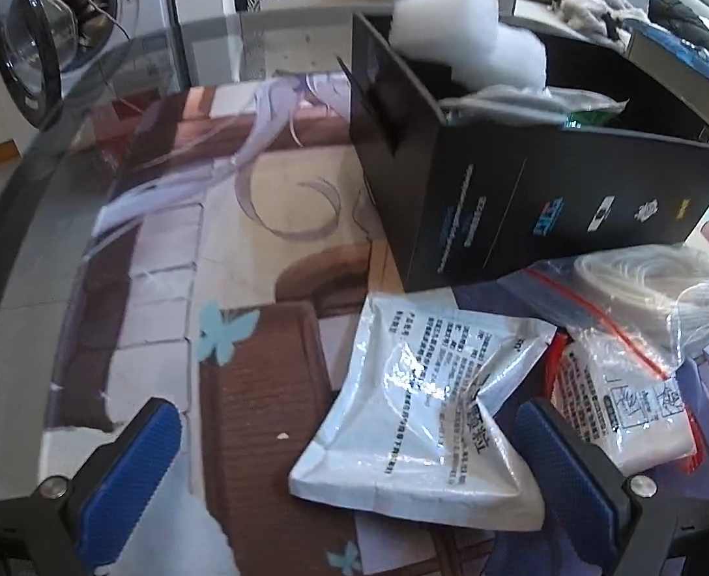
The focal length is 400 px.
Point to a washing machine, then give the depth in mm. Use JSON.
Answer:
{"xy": [58, 14], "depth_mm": 520}

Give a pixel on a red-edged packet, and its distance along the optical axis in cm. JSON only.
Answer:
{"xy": [625, 406], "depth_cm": 10.1}

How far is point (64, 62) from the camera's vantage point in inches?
25.84

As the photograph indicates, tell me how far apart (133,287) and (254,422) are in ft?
0.268

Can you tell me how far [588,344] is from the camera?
0.115 meters

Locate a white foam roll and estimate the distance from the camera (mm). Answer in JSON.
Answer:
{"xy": [455, 27], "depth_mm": 113}

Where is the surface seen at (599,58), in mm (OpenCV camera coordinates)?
(159, -148, 192)

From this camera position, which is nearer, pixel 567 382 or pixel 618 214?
pixel 567 382

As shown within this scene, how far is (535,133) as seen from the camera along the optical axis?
10.1 cm

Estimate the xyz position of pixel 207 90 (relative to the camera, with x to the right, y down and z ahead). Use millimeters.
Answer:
(-111, -150, 263)

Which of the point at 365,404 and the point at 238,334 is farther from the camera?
the point at 238,334

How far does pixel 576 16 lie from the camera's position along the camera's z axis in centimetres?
82.9

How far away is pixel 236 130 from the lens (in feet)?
0.739

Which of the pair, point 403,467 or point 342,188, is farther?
point 342,188

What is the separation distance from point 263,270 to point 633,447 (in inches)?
5.87

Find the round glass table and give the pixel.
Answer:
(25,216)

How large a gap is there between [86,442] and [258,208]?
0.126 metres

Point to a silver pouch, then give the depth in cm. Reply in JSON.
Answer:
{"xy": [417, 418], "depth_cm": 11.5}

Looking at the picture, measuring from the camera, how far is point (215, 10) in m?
0.827

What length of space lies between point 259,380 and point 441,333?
0.064 m

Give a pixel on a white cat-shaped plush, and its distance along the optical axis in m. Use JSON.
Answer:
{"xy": [175, 554], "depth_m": 0.092}

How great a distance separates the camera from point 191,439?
0.116 meters

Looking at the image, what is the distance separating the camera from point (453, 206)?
120 millimetres
